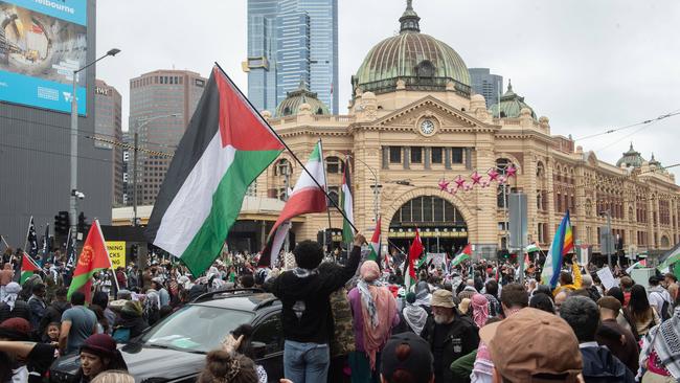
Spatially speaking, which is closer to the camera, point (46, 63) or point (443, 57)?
point (46, 63)

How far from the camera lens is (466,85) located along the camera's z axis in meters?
71.6

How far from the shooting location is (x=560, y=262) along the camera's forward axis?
41.0ft

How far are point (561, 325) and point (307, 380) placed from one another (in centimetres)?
429

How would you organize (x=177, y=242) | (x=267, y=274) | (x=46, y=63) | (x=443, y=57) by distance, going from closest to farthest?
(x=177, y=242)
(x=267, y=274)
(x=46, y=63)
(x=443, y=57)

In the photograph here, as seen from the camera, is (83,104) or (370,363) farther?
(83,104)

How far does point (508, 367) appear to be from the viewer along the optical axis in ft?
8.96

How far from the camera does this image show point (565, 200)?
244 feet

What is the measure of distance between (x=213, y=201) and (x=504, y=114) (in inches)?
2854

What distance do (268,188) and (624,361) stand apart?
200 ft

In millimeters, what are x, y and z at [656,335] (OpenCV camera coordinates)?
(2116, 962, 4688)

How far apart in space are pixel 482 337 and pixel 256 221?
5602 centimetres

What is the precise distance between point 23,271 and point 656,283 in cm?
1318

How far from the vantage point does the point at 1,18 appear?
36375 millimetres

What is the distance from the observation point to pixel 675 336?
178 inches

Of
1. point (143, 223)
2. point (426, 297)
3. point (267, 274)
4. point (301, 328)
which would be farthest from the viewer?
point (143, 223)

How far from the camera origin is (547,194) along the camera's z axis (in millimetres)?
69188

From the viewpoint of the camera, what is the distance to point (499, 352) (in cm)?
279

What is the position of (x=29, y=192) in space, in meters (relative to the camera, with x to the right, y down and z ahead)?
(-17.93, 0.03, 40.53)

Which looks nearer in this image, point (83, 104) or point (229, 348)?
point (229, 348)

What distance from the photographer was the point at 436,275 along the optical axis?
21562 mm

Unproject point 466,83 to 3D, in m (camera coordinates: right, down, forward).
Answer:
(12.89, -11.07, 71.69)

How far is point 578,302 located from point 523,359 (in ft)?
8.53
